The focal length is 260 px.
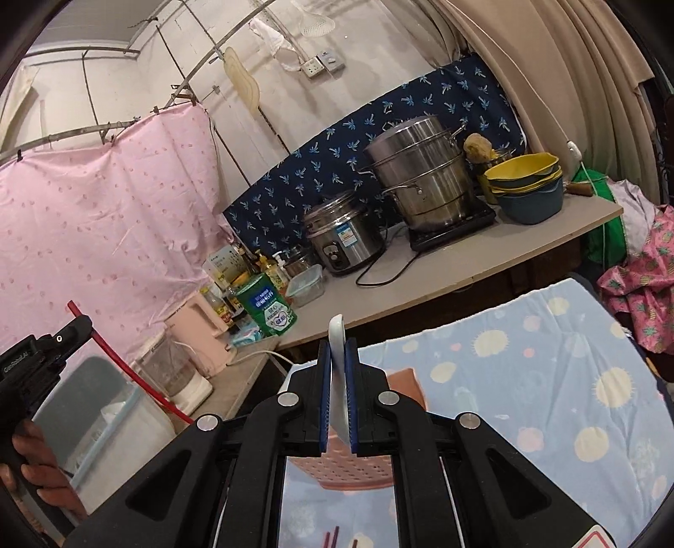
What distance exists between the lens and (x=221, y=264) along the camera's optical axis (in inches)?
46.34

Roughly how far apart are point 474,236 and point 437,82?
66.9cm

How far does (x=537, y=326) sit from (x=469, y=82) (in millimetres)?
930

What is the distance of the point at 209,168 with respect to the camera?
1144 millimetres

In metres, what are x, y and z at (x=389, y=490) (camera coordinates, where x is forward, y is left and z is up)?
(0.252, -0.064, -0.264)

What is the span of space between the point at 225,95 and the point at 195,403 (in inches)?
55.79

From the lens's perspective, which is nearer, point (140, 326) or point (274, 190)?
point (140, 326)

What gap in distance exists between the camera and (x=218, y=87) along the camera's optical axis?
1001 millimetres

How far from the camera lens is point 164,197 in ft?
3.087

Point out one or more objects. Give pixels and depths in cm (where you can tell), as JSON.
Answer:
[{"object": "basket", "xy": [341, 468], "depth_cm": 24.9}, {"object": "white spoon", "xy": [339, 380]}, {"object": "chopstick", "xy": [131, 375]}]

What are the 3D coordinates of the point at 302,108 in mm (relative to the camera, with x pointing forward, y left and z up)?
(1024, 173, 820)

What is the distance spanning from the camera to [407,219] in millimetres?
782

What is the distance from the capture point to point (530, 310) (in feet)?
1.223

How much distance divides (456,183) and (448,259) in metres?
0.227

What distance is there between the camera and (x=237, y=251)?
1304 millimetres

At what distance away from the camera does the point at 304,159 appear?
1040 mm

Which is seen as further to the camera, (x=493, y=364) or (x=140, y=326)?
(x=140, y=326)

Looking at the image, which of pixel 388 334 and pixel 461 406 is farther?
pixel 388 334
